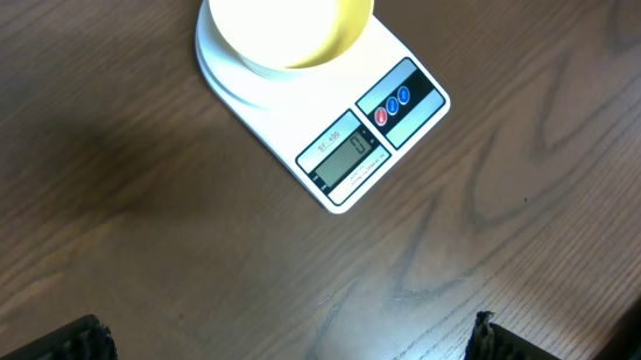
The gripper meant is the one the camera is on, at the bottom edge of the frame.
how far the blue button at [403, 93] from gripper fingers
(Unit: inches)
Approx. 11.5in.
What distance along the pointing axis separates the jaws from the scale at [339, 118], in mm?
Approx. 255mm.
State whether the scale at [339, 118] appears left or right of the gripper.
Right.
